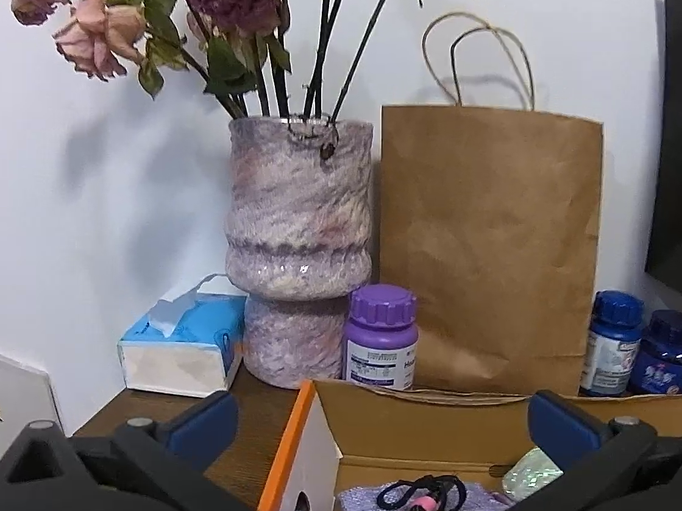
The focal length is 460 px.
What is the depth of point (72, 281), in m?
0.548
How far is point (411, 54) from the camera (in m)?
0.411
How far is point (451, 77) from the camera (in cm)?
41.3
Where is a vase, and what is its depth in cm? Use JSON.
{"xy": [297, 229], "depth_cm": 34.7}
